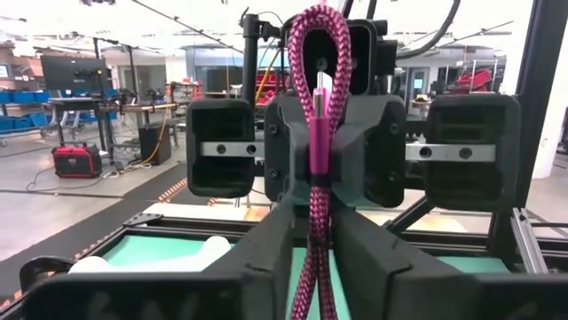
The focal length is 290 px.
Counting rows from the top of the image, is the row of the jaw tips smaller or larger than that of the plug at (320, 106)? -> larger
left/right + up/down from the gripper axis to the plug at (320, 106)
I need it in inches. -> 0.1 inches right, 1.5 inches up
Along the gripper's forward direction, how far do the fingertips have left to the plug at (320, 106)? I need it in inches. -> 0.2 inches
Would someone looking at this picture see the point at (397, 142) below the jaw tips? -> no
